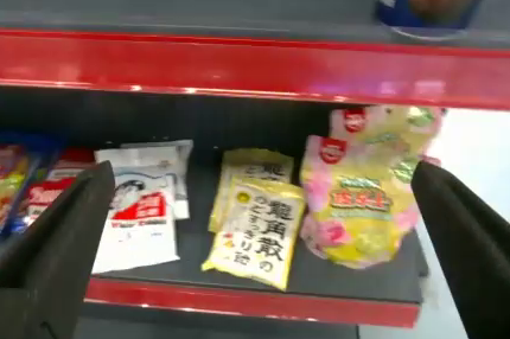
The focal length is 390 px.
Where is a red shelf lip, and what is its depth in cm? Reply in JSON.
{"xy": [336, 71], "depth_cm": 27.0}
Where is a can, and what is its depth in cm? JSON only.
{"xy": [428, 4], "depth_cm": 24.3}
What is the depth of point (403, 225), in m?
0.556
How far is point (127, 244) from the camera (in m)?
0.626
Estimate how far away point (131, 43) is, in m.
0.270
